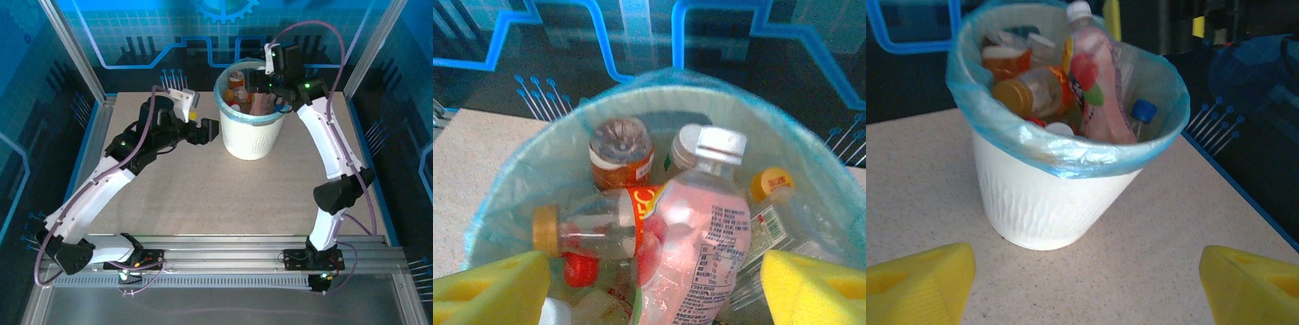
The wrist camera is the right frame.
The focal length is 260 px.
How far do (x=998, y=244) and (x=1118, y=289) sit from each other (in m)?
0.22

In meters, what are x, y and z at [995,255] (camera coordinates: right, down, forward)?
(-0.142, 0.153, 0.428)

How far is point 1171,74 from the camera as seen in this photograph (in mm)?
331

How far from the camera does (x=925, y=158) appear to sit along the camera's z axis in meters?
0.50

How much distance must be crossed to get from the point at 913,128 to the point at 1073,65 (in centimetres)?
41.3

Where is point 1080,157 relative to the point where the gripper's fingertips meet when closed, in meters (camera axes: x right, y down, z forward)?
(-0.003, -0.039, 0.134)

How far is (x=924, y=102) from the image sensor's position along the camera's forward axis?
543 mm

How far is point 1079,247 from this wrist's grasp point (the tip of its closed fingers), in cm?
40.2

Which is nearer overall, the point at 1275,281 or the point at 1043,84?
the point at 1275,281

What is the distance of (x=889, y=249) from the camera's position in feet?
1.29

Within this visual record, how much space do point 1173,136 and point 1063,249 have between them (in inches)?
11.79

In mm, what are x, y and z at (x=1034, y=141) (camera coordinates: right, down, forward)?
(-39, -16, 214)

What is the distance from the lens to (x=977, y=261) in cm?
41.6

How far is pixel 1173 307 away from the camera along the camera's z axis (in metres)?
0.46

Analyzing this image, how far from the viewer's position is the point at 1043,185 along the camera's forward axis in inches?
10.66

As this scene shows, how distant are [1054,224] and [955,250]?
0.28m

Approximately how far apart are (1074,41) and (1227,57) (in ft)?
1.73

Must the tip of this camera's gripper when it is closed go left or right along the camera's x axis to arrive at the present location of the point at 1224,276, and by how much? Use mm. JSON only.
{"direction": "right", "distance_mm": 41}

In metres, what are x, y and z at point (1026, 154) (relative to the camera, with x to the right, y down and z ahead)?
(-0.047, -0.006, 0.224)

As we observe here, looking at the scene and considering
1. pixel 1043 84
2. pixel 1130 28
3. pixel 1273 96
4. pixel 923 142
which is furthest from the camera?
pixel 1273 96

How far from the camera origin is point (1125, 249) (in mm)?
500

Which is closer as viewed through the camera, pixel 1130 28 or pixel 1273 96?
pixel 1130 28

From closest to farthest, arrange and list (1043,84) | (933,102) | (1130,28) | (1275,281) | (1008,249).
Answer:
1. (1275,281)
2. (1130,28)
3. (1043,84)
4. (1008,249)
5. (933,102)

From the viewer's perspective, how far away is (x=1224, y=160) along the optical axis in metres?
0.73

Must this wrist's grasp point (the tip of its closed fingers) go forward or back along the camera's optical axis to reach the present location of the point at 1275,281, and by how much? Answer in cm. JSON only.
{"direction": "back", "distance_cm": 2.5}

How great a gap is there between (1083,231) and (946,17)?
0.44 metres

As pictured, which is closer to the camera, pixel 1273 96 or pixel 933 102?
pixel 933 102
